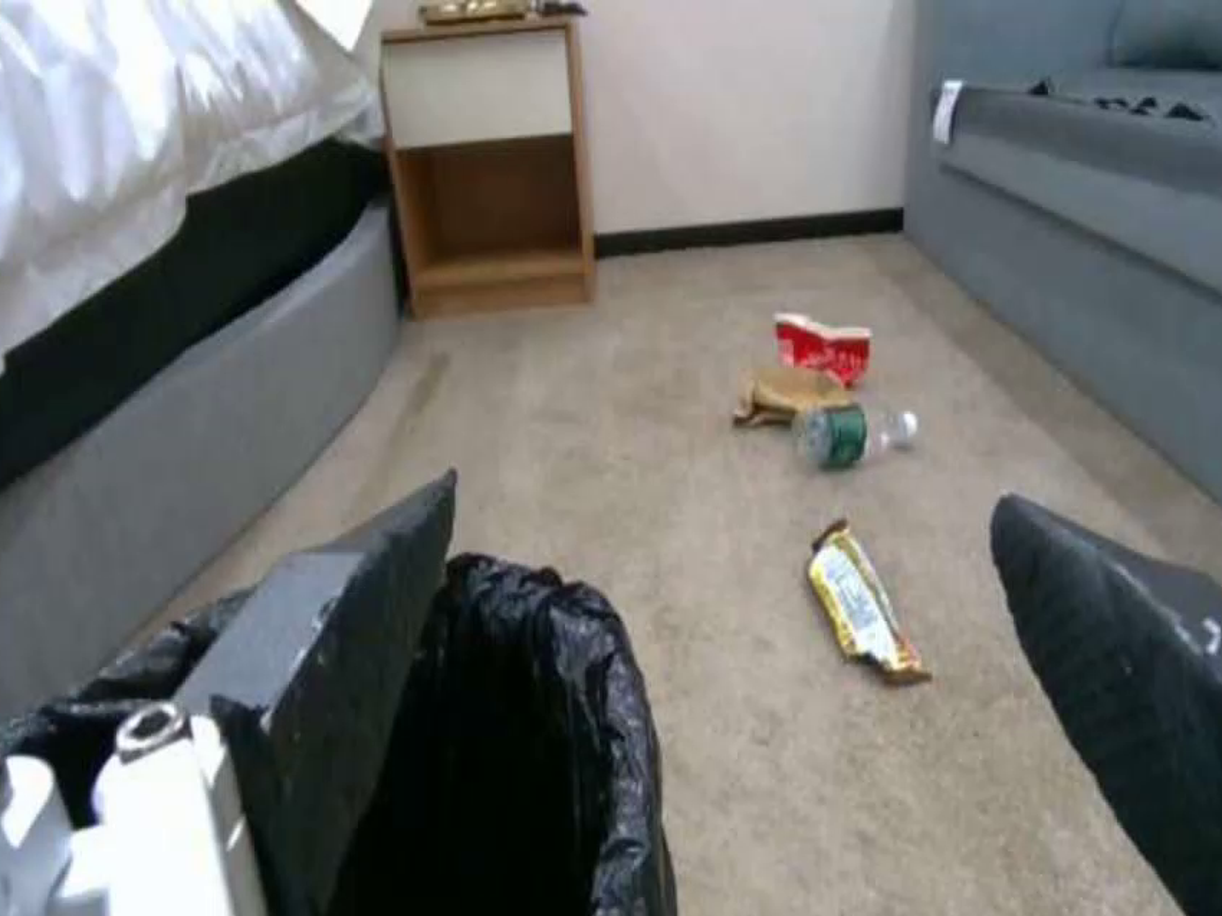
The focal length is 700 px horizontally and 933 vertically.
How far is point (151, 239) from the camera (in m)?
0.70
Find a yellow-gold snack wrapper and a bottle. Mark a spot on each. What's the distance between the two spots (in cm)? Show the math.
Yellow-gold snack wrapper: pixel (848, 587), depth ≈ 72.8 cm
Bottle: pixel (838, 436), depth ≈ 93.3 cm
Difference across the image ≈ 14.1 cm
Depth difference = 93.3 - 72.8 = 20.5 cm
Total distance = √(difference across the image² + depth difference²) = √(14.1² + 20.5²) = 24.9 cm
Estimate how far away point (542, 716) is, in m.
0.30
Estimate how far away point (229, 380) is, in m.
0.89
